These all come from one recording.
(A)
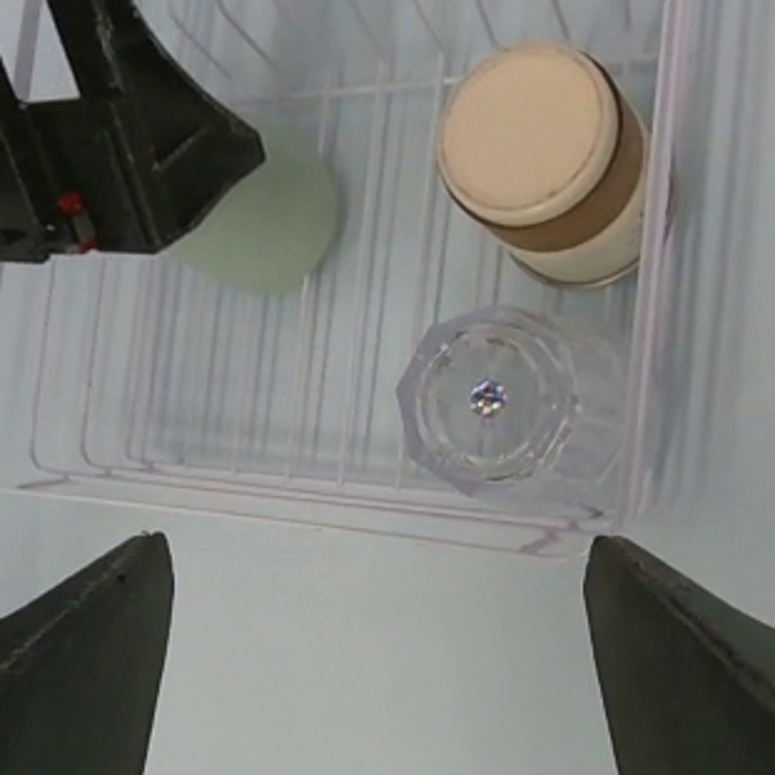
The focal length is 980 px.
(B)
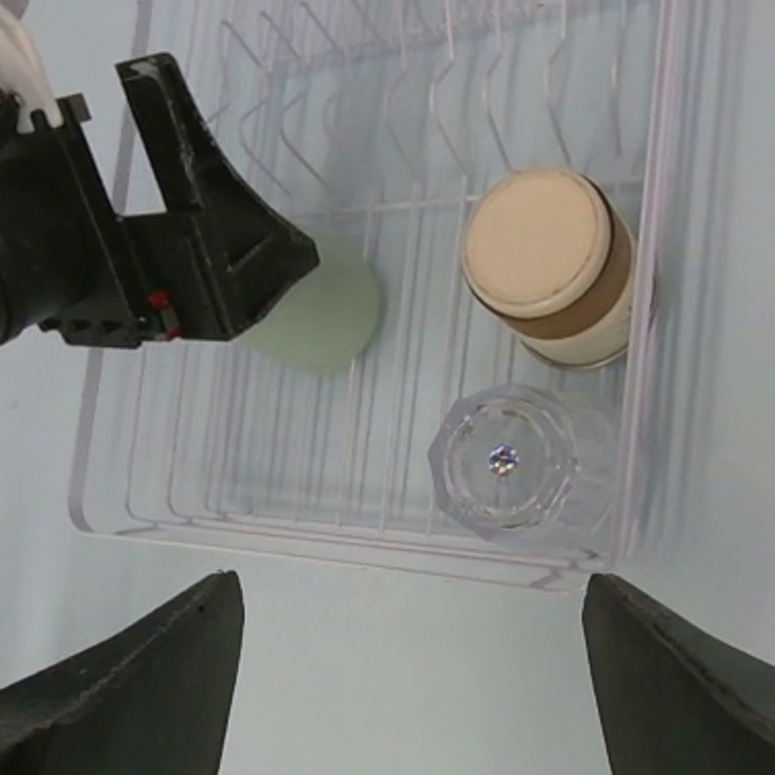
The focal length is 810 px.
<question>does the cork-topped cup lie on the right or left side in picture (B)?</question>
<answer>right</answer>
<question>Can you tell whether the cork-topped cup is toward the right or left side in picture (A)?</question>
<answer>right</answer>
